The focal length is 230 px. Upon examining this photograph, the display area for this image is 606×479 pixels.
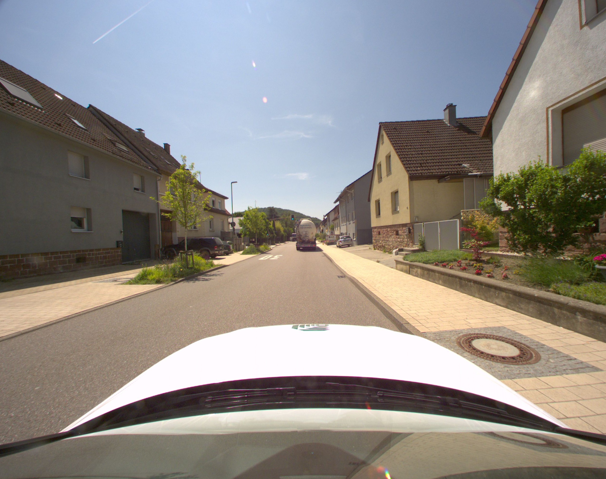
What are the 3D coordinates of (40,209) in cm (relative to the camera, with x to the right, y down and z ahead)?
(-1193, -124, 1015)

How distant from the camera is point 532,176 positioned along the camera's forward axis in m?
4.80

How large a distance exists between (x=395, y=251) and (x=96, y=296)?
12.8 m

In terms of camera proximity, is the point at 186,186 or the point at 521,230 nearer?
the point at 521,230

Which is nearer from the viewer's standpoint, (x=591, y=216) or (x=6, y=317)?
(x=591, y=216)

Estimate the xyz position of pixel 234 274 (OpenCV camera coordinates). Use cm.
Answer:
(-334, 165, 1044)

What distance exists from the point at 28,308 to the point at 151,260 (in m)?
13.5

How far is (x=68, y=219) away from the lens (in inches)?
446

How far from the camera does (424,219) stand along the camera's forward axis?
13033 millimetres

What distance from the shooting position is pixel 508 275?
4452 millimetres

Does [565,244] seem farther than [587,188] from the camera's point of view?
Yes

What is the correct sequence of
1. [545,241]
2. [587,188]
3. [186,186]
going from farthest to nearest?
[186,186] → [545,241] → [587,188]

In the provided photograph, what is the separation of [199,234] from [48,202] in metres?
14.9

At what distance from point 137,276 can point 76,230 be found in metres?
5.45

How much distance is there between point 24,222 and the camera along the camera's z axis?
31.4 feet

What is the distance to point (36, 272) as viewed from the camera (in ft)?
32.9

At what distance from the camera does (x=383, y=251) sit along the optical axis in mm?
17867

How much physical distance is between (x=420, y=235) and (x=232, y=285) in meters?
9.82

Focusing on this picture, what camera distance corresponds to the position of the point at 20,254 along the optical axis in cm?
941

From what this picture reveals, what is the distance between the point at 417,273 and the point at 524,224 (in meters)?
3.00

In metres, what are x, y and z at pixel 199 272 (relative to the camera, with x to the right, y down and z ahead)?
(-5.05, 1.58, 10.67)

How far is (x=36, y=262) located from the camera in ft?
32.9

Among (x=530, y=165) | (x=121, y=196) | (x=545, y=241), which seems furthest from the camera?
(x=121, y=196)
